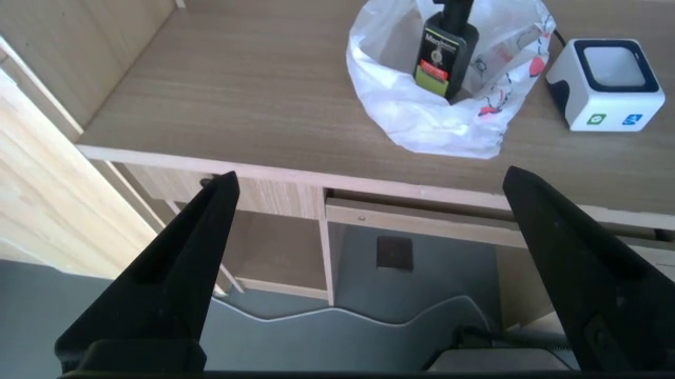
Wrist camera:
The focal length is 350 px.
Input: Give the depth of the bag at (423, 106) relative to the camera.
a: 38.3 cm b: 25.5 cm
Output: a
Input: Which lies at a shorter distance from the camera: the surface at (261, 150) or the surface at (210, 238)?
a: the surface at (261, 150) b: the surface at (210, 238)
Output: b
Input: The surface at (72, 120) is how far from the camera?
a: 43.8 cm b: 19.9 cm
Output: a
